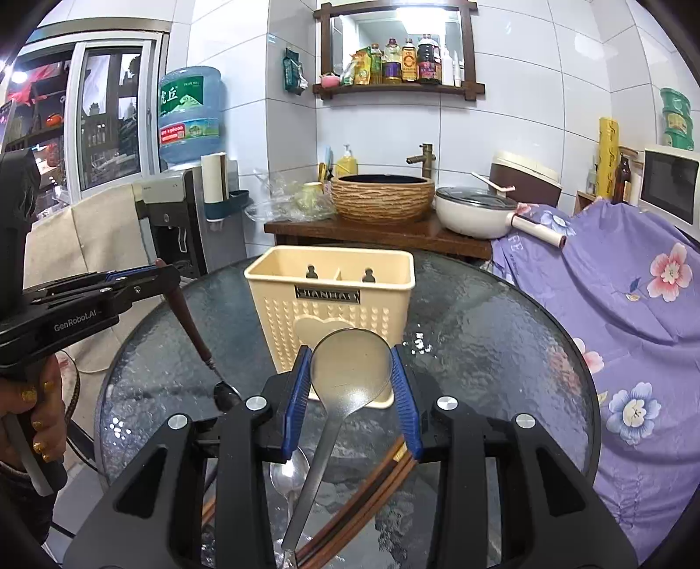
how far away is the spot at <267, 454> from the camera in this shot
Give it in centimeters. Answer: ~6.5 centimeters.
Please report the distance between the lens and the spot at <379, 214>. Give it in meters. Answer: ~0.843 meters.
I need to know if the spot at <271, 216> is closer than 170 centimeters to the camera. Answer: Yep.
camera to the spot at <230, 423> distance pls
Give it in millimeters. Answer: ~67 millimeters.
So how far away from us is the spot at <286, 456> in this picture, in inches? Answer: ~2.6 inches.
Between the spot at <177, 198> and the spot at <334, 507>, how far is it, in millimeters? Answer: ~956 millimeters.
